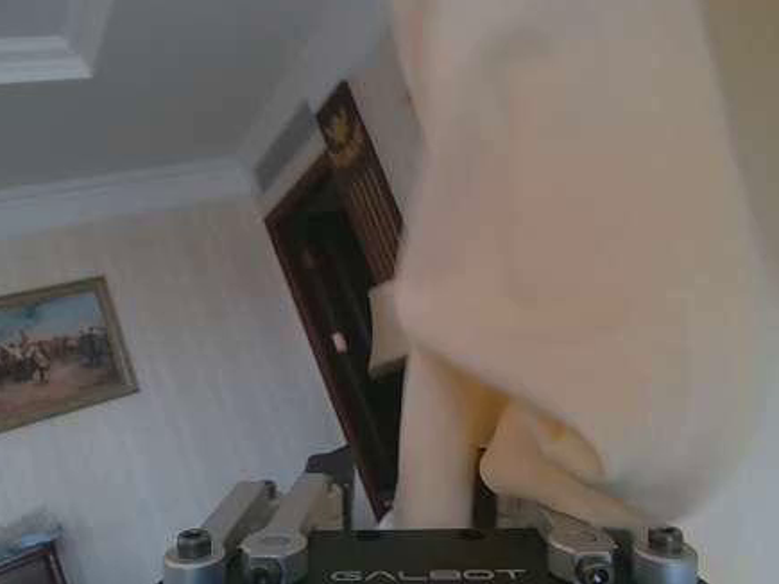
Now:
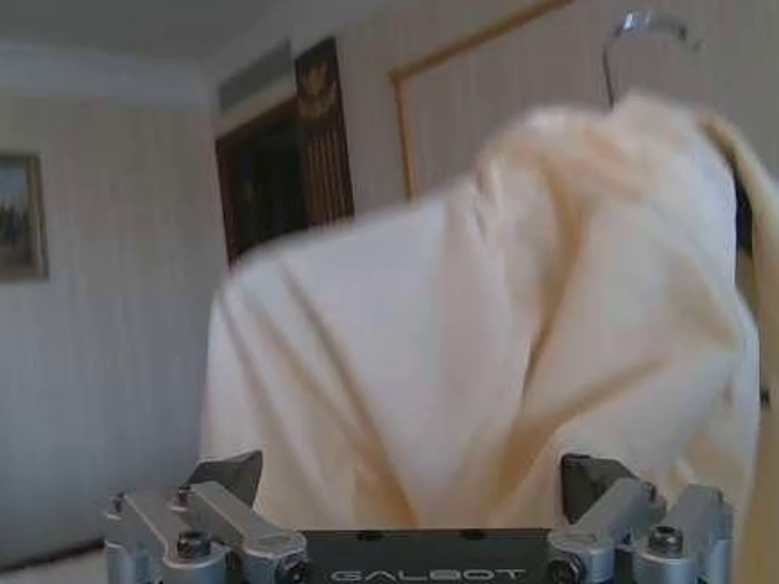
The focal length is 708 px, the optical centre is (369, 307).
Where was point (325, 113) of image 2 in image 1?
[356, 155]
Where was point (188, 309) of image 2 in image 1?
[279, 387]
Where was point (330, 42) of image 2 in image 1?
[343, 86]
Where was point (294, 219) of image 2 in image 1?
[356, 272]
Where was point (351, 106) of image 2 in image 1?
[379, 138]
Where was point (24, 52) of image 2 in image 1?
[71, 187]
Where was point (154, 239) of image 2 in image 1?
[230, 327]
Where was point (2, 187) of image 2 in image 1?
[78, 314]
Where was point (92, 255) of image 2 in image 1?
[174, 357]
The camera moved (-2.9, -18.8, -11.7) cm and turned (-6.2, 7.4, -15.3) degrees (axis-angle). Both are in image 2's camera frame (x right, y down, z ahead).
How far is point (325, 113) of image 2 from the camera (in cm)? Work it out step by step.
In image 1: (356, 155)
Lens distortion: small
Without the rotation = (356, 155) rotated by (6.2, -7.4, 15.3) degrees = (316, 62)
Shift in y = 62 − 113 = -51 px
Pixels from centre = 62 − 307 = -245 px
Depth = (focal length × move down − pixels from centre × move ahead) / shift = (708 × (-18.8) − (-245) × (-11.7)) / (-51) = (-13310.4 − 2866.5) / (-51) = -16176.9 / (-51) = 317.2 cm
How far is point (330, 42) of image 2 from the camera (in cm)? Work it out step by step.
In image 1: (343, 86)
Lens distortion: small
Without the rotation = (343, 86) rotated by (6.2, -7.4, 15.3) degrees = (322, -14)
Shift in y = -14 − 42 = -56 px
Pixels from centre = -14 − 307 = -321 px
Depth = (focal length × move down − pixels from centre × move ahead) / shift = (708 × (-18.8) − (-321) × (-11.7)) / (-56) = (-13310.4 − 3755.7) / (-56) = -17066.1 / (-56) = 304.8 cm
